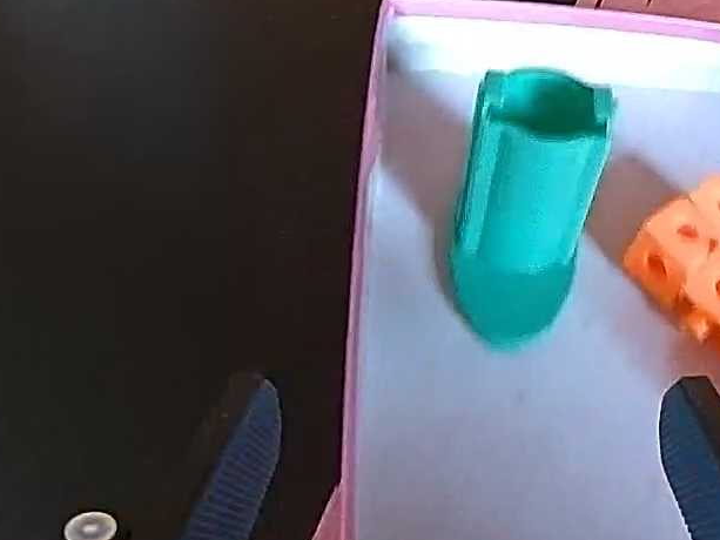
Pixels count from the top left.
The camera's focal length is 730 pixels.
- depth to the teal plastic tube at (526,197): 180mm
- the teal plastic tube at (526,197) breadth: 34mm
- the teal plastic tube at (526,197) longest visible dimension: 74mm
